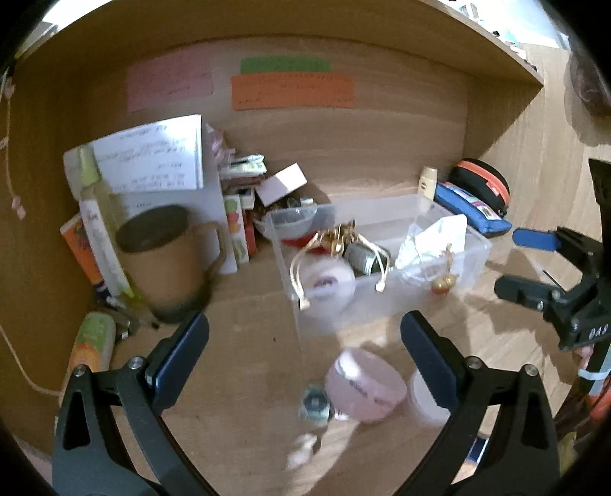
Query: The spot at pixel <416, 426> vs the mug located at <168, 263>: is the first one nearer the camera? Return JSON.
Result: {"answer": true}
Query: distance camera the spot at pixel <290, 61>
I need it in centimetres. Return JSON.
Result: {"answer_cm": 28.8}
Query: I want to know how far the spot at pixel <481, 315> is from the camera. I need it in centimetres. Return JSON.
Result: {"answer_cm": 22.9}
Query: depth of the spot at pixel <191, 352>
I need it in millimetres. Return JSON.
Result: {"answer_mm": 82}
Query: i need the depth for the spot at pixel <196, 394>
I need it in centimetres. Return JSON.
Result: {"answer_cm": 16.9}
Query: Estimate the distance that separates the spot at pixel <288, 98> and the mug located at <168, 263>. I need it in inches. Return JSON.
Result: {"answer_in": 11.9}
